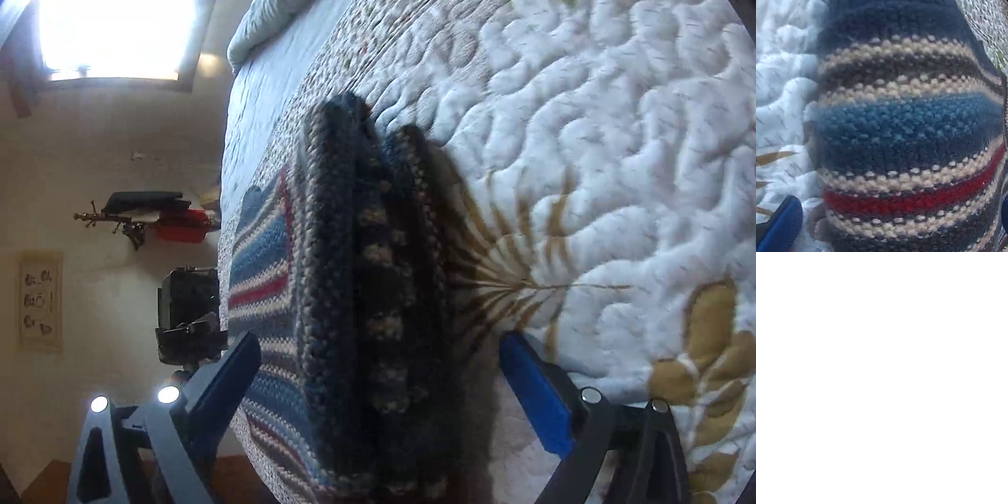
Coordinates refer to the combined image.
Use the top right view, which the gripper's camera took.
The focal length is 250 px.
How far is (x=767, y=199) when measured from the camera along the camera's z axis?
0.353 feet

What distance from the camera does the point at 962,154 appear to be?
0.337 ft

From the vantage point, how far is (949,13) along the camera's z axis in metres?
0.108

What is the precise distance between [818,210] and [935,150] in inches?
3.03

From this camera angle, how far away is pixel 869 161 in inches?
3.76

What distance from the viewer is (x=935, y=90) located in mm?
97

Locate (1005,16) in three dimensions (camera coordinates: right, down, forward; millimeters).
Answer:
(286, -258, 488)

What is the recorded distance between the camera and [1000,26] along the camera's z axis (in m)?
0.431

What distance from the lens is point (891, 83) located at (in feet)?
0.307

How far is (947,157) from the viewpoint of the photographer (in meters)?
0.098

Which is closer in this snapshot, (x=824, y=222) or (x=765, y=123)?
(x=765, y=123)

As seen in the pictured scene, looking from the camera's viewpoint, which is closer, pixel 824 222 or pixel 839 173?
pixel 839 173

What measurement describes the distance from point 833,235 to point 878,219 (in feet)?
0.097

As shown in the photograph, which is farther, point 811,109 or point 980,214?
point 811,109

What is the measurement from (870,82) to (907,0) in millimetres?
40

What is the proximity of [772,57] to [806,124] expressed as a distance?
41 mm

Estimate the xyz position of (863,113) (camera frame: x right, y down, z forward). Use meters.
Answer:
(-0.007, -0.005, 0.096)

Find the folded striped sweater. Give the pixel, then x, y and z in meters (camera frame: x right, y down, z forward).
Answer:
[910,157], at (0.011, 0.012, 0.094)
